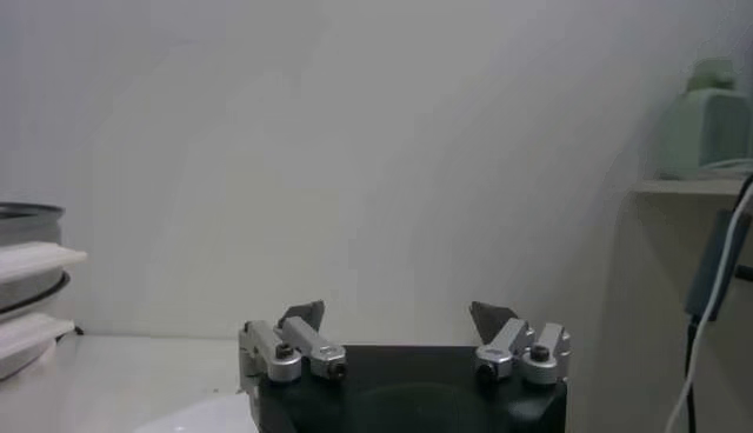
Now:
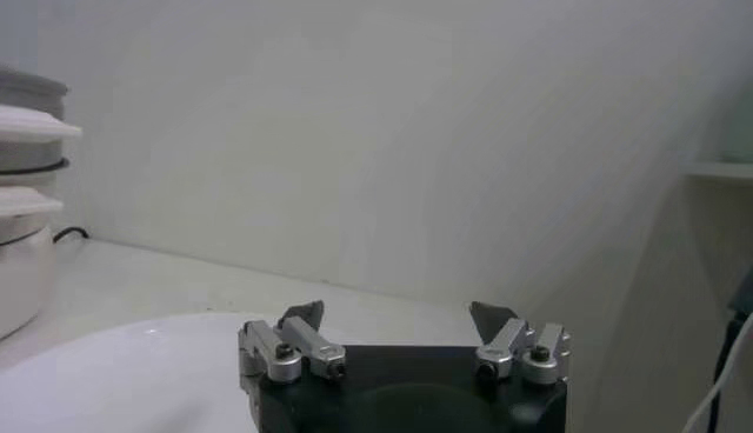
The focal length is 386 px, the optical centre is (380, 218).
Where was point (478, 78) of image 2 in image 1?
[436, 134]
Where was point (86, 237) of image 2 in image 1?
[81, 334]
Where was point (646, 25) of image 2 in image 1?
[575, 70]
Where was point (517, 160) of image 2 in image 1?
[483, 202]
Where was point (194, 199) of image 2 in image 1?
[186, 281]
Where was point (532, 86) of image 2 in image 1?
[486, 135]
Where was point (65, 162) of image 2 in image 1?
[66, 278]
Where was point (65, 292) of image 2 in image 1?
[71, 399]
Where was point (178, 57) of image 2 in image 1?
[156, 150]
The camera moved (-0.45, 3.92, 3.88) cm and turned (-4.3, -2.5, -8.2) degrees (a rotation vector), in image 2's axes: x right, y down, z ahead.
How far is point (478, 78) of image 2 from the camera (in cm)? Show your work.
Same point in image 1: (436, 134)
Lens distortion: small
Without the rotation = (436, 134) rotated by (4.3, 2.5, 8.2) degrees = (468, 113)
Disparity in y = 113 − 78 = 35 px
Pixels from centre = 113 − 218 = -105 px
Depth = (focal length × move down − pixels from centre × move ahead) ÷ disparity = (386 × 3.92 − (-105) × 3.88) ÷ 35 = (1513.12 − (-407.4)) ÷ 35 = 1920.52 ÷ 35 = 54.9 cm
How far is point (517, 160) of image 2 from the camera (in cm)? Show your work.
Same point in image 1: (483, 202)
Lens distortion: small
Without the rotation = (483, 202) rotated by (4.3, 2.5, 8.2) degrees = (505, 189)
Disparity in y = 189 − 160 = 29 px
Pixels from centre = 189 − 218 = -29 px
Depth = (focal length × move down − pixels from centre × move ahead) ÷ disparity = (386 × 3.92 − (-29) × 3.88) ÷ 29 = (1513.12 − (-112.52)) ÷ 29 = 1625.64 ÷ 29 = 56.1 cm
